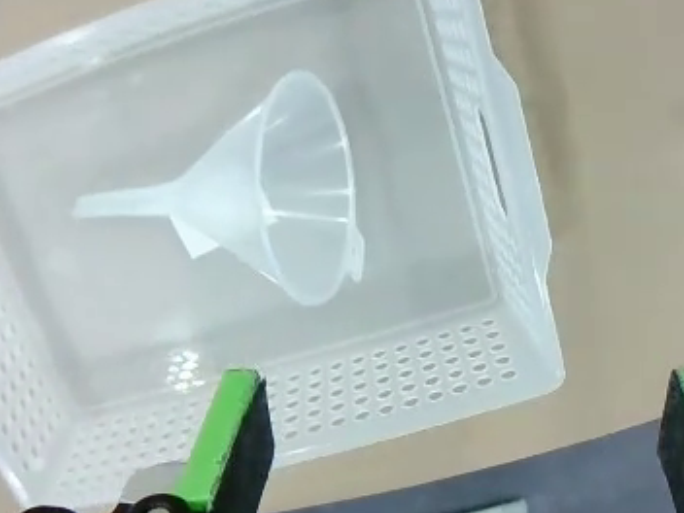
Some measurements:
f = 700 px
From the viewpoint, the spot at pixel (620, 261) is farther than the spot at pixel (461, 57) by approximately 86 mm.
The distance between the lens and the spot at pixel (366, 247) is 363 mm.
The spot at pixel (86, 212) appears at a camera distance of 356 mm.
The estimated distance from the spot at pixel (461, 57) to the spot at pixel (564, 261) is 140 mm.
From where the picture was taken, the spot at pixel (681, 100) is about 333 mm away.
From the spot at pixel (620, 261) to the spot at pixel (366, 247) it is 141 mm.
